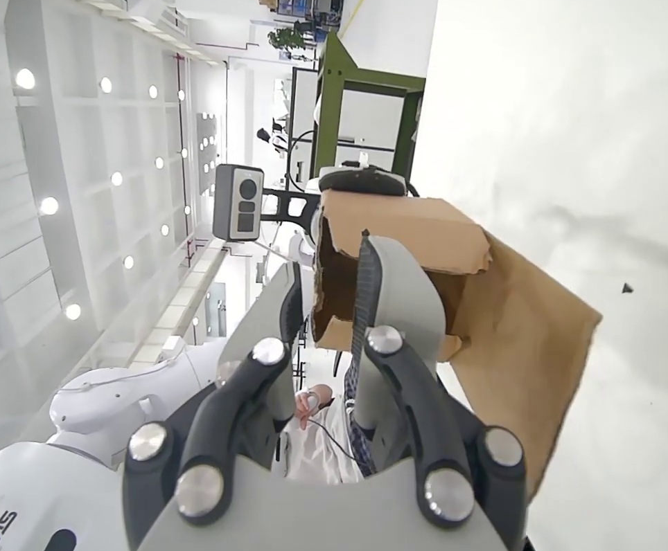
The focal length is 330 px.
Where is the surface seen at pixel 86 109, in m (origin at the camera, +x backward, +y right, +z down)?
(-4.015, -3.169, -2.120)

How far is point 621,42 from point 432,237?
0.229 metres

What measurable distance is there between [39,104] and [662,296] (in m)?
5.244

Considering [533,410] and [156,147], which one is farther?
[156,147]

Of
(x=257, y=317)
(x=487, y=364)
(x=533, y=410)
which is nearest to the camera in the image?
(x=257, y=317)

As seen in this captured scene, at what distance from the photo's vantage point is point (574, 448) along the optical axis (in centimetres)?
26.0

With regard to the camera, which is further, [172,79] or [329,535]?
[172,79]

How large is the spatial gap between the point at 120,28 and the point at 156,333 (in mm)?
4569

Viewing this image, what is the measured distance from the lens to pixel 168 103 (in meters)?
5.703

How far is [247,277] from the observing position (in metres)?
6.326

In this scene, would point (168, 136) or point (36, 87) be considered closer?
point (36, 87)

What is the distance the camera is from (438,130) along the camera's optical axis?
0.510 meters

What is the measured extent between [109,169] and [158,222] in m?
1.399

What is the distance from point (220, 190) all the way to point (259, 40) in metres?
6.851

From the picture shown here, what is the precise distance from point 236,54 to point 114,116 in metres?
2.591

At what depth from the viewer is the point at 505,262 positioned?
15.4cm

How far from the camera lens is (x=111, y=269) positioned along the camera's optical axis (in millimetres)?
4732

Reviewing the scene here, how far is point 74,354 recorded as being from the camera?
421.4cm

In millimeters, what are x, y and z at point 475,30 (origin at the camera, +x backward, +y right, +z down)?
(-405, 188, -325)

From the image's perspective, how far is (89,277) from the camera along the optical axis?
4.325 metres

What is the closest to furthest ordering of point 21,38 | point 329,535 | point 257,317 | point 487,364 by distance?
point 329,535, point 257,317, point 487,364, point 21,38

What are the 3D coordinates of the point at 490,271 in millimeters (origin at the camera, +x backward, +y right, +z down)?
(-164, 80, -2)

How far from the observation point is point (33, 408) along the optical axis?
3.641 m
